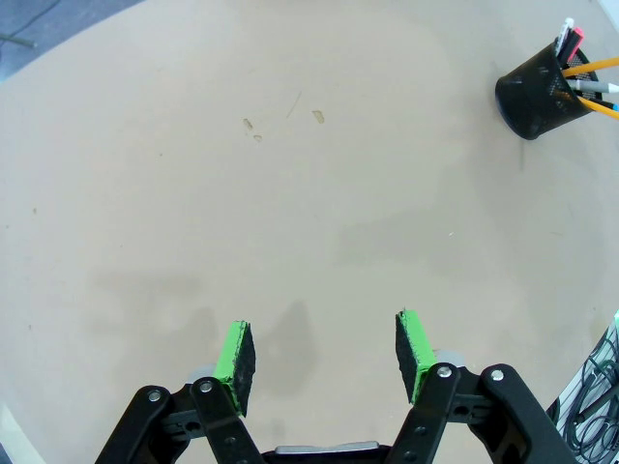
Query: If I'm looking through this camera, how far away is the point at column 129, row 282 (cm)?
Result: Depth: 23.8 centimetres.
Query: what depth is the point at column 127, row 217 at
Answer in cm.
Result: Somewhere near 24.2 centimetres.
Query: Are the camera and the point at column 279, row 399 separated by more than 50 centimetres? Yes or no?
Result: no
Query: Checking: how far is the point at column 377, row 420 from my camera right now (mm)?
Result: Roughly 270 millimetres.
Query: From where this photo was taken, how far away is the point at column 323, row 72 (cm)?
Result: I'd estimate 28.5 centimetres.
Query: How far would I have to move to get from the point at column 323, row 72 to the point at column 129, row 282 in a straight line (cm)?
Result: It comes to 23.6 centimetres.
